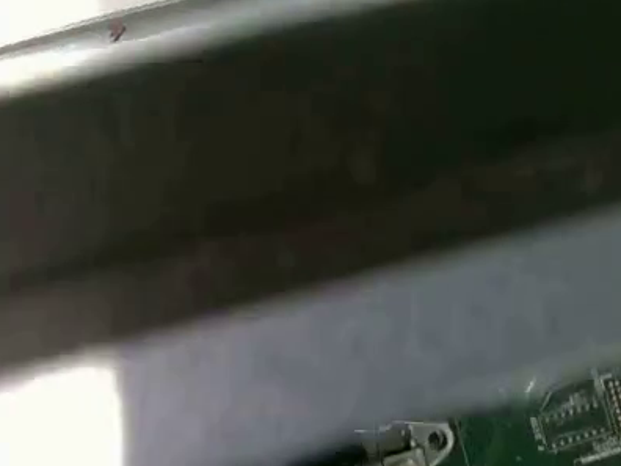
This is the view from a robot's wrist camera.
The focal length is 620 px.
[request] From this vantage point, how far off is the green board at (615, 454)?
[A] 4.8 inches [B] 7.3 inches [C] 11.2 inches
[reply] [B]
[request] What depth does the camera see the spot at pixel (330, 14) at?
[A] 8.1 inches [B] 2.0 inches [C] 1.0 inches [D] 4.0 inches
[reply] [A]
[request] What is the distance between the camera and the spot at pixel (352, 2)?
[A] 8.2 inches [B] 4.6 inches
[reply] [A]
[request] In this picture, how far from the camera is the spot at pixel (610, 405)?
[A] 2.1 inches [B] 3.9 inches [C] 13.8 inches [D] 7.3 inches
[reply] [D]
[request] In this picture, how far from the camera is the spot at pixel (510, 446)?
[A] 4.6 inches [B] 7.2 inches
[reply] [B]
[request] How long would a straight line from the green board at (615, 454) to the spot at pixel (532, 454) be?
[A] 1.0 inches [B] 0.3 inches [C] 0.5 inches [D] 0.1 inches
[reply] [A]
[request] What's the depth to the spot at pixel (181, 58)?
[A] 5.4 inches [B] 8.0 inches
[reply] [B]
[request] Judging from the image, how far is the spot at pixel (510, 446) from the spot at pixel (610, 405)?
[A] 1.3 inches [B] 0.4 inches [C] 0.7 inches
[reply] [A]
